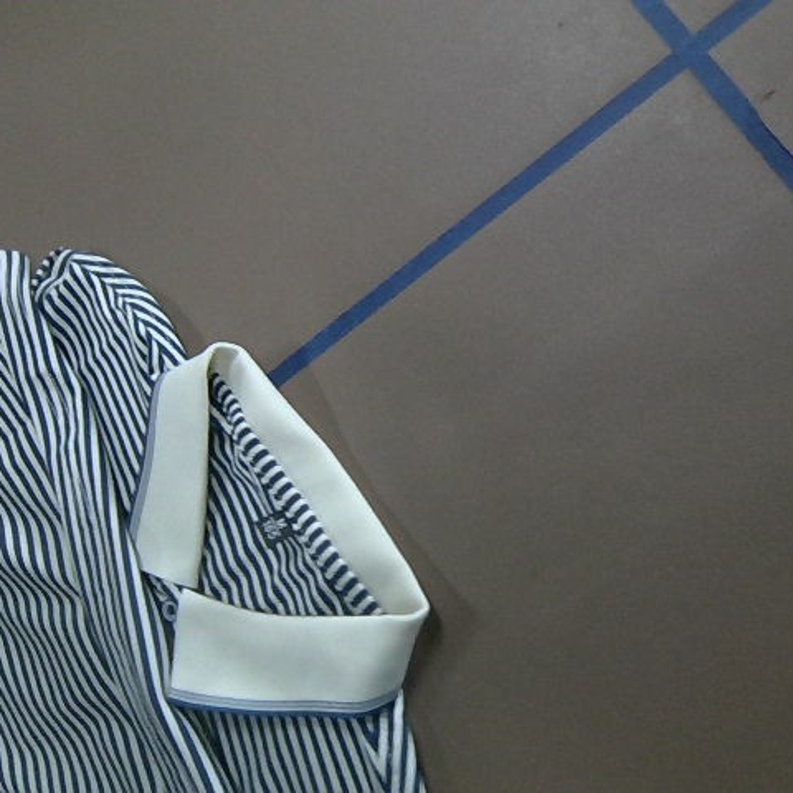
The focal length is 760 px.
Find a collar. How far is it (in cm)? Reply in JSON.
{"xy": [240, 660], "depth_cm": 32.3}
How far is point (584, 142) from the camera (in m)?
0.327
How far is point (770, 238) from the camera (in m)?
0.293
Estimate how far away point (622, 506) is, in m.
0.295
